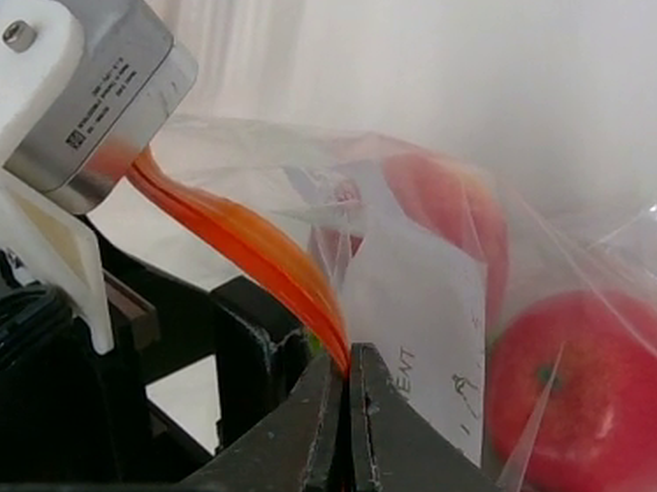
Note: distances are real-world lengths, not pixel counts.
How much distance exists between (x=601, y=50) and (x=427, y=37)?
9.0 cm

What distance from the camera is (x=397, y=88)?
0.36m

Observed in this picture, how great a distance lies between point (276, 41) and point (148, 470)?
297 mm

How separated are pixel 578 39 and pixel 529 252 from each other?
10.7 cm

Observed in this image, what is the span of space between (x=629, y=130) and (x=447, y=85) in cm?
9.4

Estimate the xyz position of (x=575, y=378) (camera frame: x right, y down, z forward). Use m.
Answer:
(0.096, 0.051, 0.261)

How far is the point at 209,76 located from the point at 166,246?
0.356ft

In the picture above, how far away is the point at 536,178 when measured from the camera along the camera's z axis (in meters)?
0.32

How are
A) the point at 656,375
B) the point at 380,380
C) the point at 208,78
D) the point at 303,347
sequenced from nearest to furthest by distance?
the point at 380,380 < the point at 303,347 < the point at 656,375 < the point at 208,78

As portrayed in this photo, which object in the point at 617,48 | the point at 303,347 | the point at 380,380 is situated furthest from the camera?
the point at 617,48

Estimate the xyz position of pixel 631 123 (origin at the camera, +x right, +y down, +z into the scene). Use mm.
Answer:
(136, -55, 302)

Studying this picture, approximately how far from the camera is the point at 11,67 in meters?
0.13

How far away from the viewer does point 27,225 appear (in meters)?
0.15

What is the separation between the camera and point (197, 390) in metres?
0.38

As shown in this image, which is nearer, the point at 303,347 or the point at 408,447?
the point at 408,447

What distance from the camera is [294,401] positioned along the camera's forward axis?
10.7 cm

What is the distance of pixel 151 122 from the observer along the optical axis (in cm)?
15.2

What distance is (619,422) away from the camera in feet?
0.83

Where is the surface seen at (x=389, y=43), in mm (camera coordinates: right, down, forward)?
(33, -110, 374)

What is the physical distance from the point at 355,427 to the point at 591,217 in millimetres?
237

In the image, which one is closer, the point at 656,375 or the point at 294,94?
the point at 656,375

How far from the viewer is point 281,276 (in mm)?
138
